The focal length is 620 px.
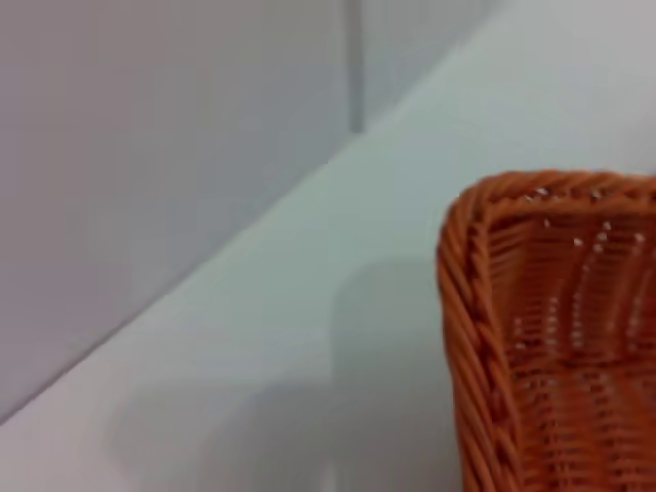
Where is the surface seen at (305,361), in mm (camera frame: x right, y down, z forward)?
(-8, 59, 325)

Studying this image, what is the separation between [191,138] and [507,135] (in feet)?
0.644

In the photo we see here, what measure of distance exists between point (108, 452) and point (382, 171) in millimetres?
218

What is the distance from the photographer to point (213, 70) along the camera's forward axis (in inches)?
11.06

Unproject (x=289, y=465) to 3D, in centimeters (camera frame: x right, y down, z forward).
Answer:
(-1.5, 10.5, 30.4)

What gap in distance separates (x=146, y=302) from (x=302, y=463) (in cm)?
12.4

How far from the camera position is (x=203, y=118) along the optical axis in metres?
0.295

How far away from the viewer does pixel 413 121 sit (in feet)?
1.302

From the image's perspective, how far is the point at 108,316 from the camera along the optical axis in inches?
13.06

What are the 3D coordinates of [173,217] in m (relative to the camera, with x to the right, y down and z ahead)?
(-0.076, -0.016, 0.323)

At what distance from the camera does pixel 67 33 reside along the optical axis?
0.700 ft

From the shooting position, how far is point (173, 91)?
0.884 ft

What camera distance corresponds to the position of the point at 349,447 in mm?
303

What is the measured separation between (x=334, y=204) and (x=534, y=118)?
0.136m

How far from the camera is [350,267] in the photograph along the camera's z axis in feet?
1.146

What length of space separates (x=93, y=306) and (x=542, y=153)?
268mm

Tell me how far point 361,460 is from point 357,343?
2.30 inches

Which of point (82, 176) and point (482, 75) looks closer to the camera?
point (82, 176)

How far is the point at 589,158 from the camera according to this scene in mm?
370

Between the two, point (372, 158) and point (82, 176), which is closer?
point (82, 176)

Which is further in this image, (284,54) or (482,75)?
(482,75)
